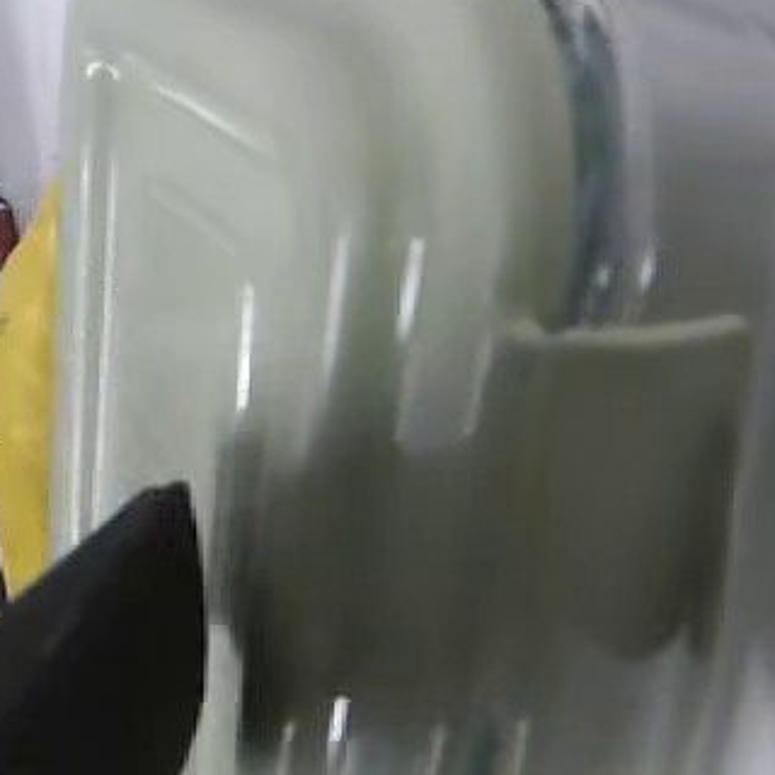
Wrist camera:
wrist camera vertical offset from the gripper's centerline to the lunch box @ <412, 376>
Up by 0.025 meters.

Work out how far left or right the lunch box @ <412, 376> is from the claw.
Left by 0.008 meters.

